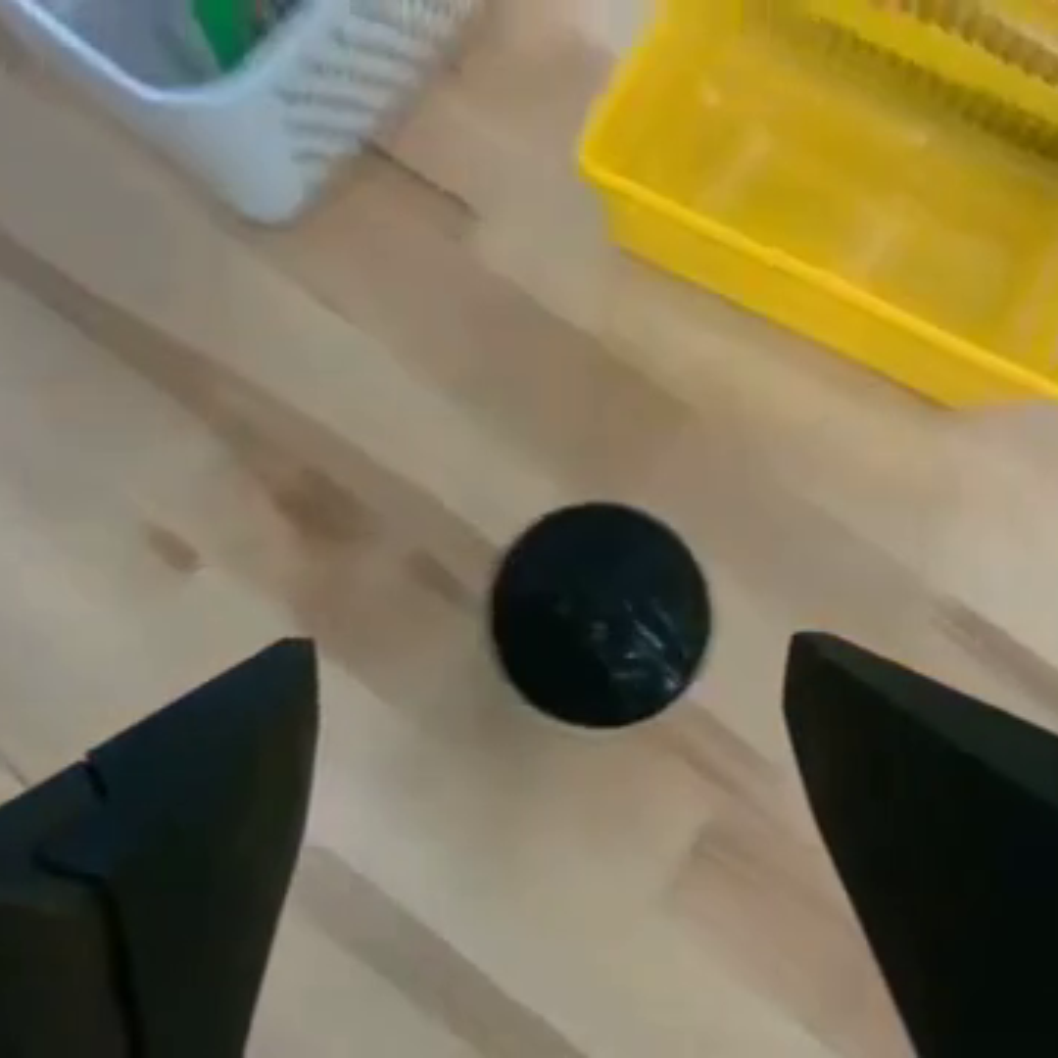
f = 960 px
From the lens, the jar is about 18.2 cm away.
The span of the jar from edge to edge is 4.2 cm.
